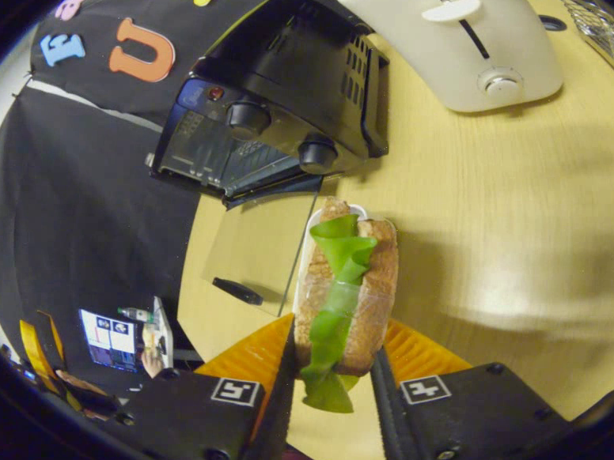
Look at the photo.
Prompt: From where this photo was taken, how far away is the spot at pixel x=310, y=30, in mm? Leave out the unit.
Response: 173

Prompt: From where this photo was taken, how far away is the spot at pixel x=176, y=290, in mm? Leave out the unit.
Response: 1247

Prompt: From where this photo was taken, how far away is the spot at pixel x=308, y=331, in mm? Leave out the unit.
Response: 107

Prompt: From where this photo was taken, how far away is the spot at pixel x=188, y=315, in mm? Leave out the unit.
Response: 693

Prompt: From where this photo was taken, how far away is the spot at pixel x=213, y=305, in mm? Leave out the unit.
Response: 521

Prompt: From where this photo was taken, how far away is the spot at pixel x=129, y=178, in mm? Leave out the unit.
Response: 1163

